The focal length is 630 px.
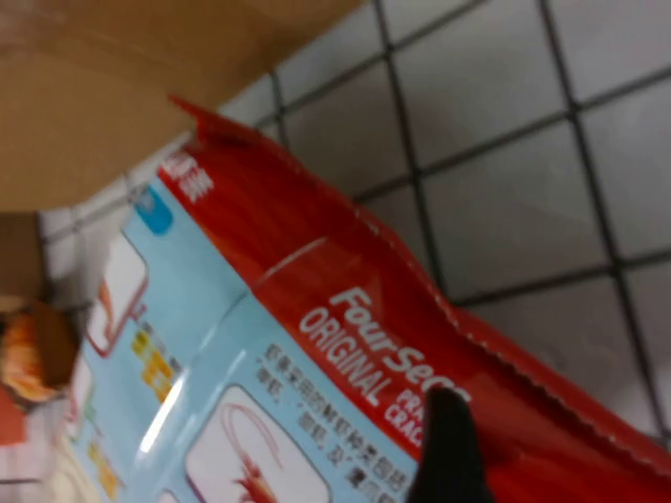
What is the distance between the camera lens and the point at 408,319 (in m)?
0.135

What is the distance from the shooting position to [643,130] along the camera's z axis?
15.3 centimetres

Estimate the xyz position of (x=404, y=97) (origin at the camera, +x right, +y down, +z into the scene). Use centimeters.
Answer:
(2.2, -5.1, 19.3)

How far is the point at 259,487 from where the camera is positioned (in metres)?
0.141

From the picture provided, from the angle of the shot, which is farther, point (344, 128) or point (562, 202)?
point (344, 128)

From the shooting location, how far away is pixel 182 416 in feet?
0.504

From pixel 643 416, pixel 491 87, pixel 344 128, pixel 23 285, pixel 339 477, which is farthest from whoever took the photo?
pixel 23 285

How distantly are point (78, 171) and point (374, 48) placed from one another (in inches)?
5.40

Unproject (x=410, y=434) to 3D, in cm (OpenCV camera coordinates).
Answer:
(1.5, 3.3, 12.5)

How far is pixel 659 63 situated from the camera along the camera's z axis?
0.150m

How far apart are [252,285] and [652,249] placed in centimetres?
9.4

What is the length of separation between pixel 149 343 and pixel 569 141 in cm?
11.8

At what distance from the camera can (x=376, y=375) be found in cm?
13.0

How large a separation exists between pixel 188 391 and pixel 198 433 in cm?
1.0

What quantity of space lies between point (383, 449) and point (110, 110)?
15.9 cm

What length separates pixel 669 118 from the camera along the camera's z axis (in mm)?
149

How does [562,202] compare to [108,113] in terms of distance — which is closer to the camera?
[562,202]

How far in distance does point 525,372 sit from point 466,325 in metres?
0.015

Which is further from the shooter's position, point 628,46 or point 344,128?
point 344,128

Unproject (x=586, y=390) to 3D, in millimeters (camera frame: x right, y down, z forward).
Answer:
(63, 31, 160)

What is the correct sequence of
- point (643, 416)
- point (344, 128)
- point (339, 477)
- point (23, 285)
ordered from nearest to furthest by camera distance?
point (339, 477), point (643, 416), point (344, 128), point (23, 285)

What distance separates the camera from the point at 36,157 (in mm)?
242

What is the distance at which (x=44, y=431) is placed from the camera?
32.6cm
